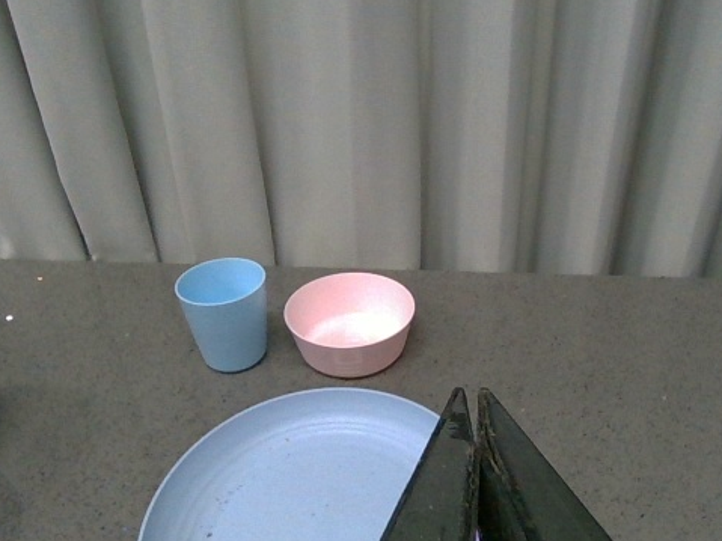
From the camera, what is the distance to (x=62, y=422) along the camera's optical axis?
0.52 meters

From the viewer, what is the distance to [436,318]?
24.13 inches

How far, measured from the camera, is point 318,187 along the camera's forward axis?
66.5 centimetres

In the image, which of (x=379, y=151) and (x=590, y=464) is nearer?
(x=590, y=464)

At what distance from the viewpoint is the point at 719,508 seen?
395mm

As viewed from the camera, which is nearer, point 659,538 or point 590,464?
point 659,538

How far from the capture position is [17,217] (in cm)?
73.1

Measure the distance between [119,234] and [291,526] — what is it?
1.507ft

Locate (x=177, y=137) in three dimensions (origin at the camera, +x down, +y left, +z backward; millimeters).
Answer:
(-137, 188, -633)

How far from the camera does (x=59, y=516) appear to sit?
43.1 centimetres

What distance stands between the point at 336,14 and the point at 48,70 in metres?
0.29

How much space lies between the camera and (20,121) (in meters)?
0.67

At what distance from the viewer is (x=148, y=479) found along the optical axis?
1.485 feet

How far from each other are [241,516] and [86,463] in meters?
0.15

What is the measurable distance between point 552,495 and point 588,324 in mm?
559

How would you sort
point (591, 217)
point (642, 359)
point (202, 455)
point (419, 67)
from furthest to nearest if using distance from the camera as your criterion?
point (591, 217) > point (419, 67) > point (642, 359) > point (202, 455)

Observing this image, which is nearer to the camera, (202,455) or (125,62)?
(202,455)

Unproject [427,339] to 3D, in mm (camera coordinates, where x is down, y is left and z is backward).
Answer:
(67, -65, -582)

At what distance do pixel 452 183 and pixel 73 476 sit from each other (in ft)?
1.48

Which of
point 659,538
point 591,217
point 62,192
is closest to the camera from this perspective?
point 659,538

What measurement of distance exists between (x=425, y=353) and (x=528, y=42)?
31.8 cm

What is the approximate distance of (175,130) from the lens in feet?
2.06

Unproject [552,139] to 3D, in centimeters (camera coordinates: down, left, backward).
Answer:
(-14.4, -21.0, -64.2)
